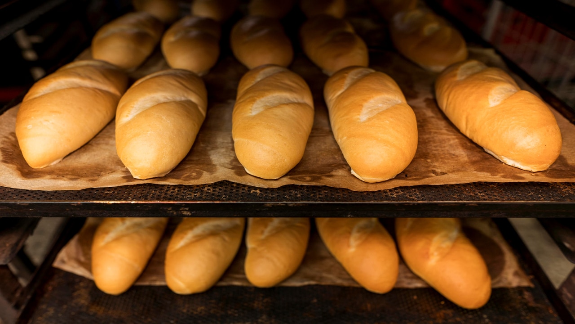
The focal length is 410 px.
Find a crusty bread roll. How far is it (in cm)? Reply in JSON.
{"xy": [499, 115], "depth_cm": 36.8}
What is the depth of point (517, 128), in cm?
35.3
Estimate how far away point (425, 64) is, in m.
0.522
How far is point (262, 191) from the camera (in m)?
0.341
